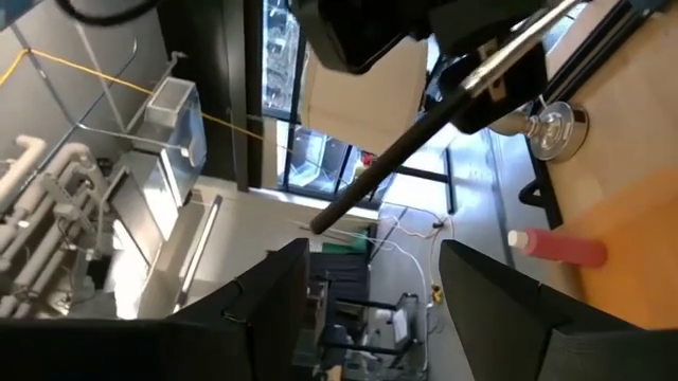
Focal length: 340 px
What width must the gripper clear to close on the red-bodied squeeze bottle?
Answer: 4.5 cm.
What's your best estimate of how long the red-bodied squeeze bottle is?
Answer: 17.1 cm.
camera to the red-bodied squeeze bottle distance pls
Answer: 56.6 cm.
